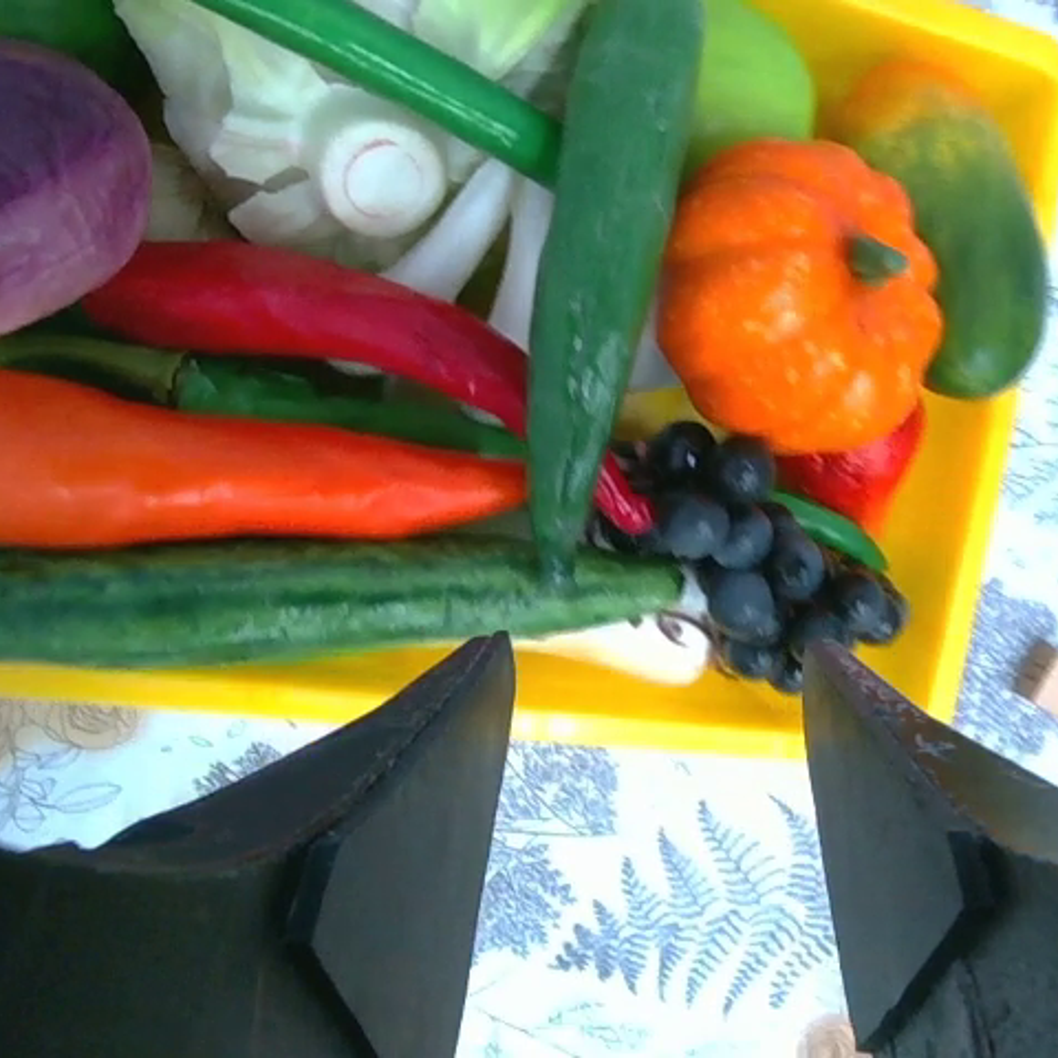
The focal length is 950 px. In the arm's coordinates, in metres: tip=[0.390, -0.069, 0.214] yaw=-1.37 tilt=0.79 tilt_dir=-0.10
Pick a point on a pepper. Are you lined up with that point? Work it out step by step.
Pepper: pixel (239, 298)
Going straight down, the gripper lands at: (550, 566)
Offset right in the picture ≈ -0.072 m
Offset up in the picture ≈ 0.067 m
Picture right, in the arm's axes = (cos(yaw), sin(yaw)) = (cos(-1.37), sin(-1.37)) = (0.199, -0.980)
Picture up, in the arm's axes = (-sin(yaw), cos(yaw)) = (0.980, 0.199)
Move = offset right × picture right + offset up × picture up = -0.072 × (0.199, -0.980) + 0.067 × (0.980, 0.199) = (0.051, 0.084) m
Target = tip + move = (0.390, -0.069) + (0.051, 0.084) = (0.441, 0.015) m
Distance to move = √(0.051² + 0.084²) = 0.098 m
Lined up (within 0.02 m)? 0.098 ≥ 0.02, so no
